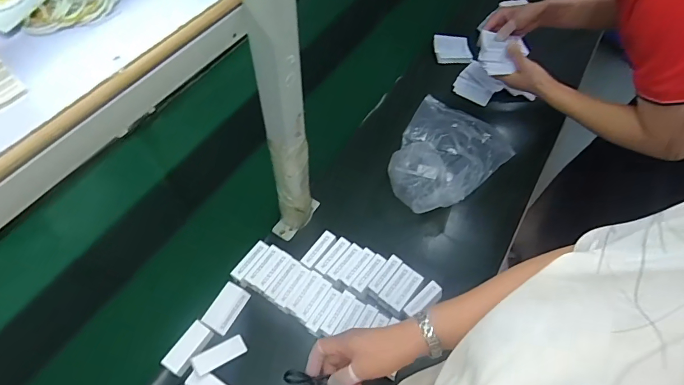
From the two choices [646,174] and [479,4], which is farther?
[479,4]

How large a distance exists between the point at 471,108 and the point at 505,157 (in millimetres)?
193

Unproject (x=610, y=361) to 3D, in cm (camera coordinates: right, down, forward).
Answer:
(15.7, 9.9, 23.0)

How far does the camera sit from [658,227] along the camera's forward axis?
273 millimetres

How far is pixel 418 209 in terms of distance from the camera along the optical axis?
735 mm

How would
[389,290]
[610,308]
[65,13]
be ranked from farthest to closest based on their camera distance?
[389,290] > [65,13] > [610,308]

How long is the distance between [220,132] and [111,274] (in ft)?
1.276

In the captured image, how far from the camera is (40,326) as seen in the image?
0.757 m

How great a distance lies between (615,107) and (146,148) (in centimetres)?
95.6

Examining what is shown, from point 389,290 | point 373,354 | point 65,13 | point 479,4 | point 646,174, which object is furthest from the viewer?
point 479,4

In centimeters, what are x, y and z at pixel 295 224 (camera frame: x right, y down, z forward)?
(-8.6, 5.9, 72.7)

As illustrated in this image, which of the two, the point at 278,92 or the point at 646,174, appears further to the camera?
the point at 646,174

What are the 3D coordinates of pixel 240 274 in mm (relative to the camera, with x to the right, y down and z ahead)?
(-169, 136, 656)

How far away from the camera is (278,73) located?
1.480 feet

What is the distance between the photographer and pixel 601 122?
2.195 ft

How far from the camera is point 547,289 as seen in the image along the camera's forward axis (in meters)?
0.297

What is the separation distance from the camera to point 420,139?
2.817 ft

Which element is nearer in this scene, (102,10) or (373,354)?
(102,10)

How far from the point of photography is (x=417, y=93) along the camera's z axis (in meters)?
1.101

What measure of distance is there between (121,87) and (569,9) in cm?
88.4

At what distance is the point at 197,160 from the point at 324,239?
1.475 feet

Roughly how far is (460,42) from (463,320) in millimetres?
799

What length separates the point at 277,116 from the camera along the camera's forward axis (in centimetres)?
50.6
